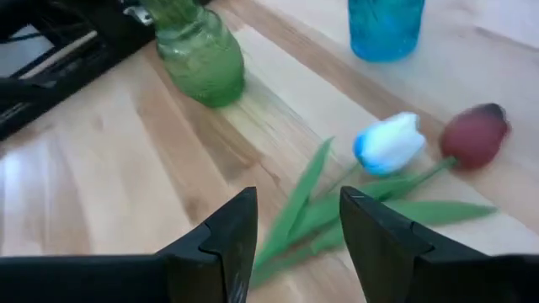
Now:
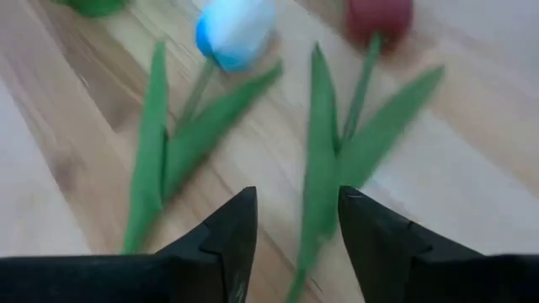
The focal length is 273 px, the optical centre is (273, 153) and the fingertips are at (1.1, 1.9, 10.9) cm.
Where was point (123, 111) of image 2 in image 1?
[234, 171]
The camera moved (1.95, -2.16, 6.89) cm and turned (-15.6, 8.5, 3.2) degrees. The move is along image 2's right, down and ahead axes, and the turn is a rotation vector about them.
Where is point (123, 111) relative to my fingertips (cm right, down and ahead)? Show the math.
Same point in image 1: (234, 171)
Lens distortion: small
Corrected for the turn = (234, 171) rotated by (15.6, -8.5, -3.2) degrees = (189, 99)
Shift in x = 189 - 123 = 66 px
Pixels from centre = 189 - 273 = -84 px
Depth = (focal length * move right - pixels from centre * move ahead) / shift = (273 * 1.95 - (-84) * 6.89) / 66 = (532.35 - (-578.76)) / 66 = 1111.11 / 66 = 16.8 cm
Right of the camera ≈ -9.4 cm
Down from the camera ≈ -2.6 cm
Offset = (right, down, depth) - fingertips = (-9.4, -2.6, 16.8) - (1.1, 1.9, 10.9) = (-10.5, -4.5, 5.9) cm
Between the fingers? no
